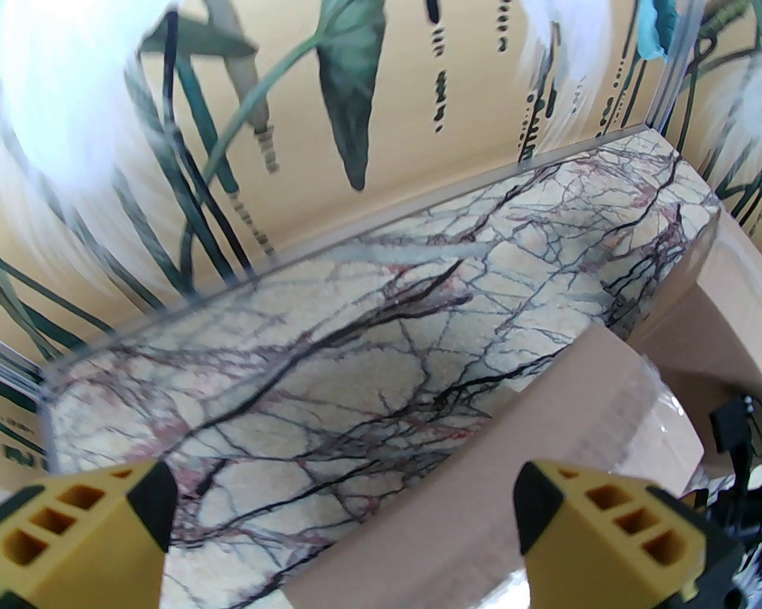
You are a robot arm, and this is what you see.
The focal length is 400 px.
Q: Say whether the low brown cardboard box at pixel (443, 546) is left of the gripper.
A: no
Q: How far ahead of the fingertips is the low brown cardboard box at pixel (443, 546), measured along the gripper's pointing direction?
A: 1.6 centimetres
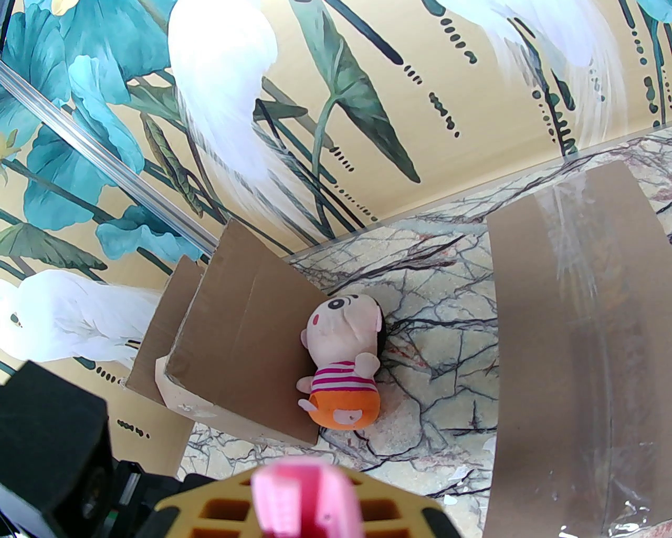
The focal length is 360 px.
Q: Say whether the small plush toy is left of the gripper.
A: no
Q: How far ahead of the fingertips is the small plush toy, measured along the gripper's pointing direction?
A: 26.2 centimetres
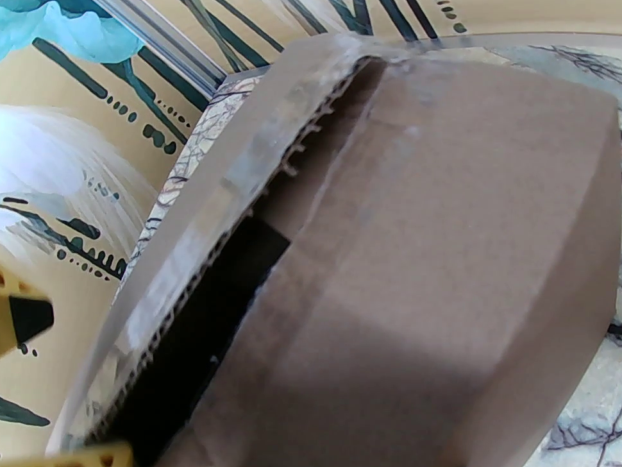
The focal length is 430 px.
Q: Say whether the tall brown cardboard box at pixel (431, 316) is left of the gripper.
A: no
